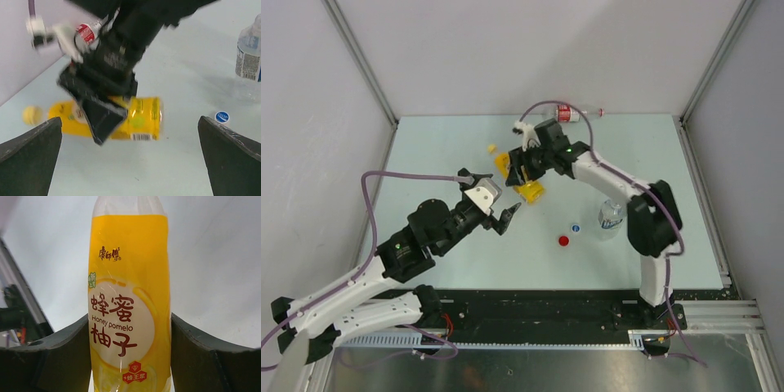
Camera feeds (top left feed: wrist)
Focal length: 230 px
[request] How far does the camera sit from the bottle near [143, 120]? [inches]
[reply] 13.6
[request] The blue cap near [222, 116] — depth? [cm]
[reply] 46.9
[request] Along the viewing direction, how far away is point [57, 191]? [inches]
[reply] 19.3
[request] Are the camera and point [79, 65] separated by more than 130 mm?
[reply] Yes
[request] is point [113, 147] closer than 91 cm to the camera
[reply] Yes
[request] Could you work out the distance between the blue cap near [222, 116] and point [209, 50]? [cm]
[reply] 20.9
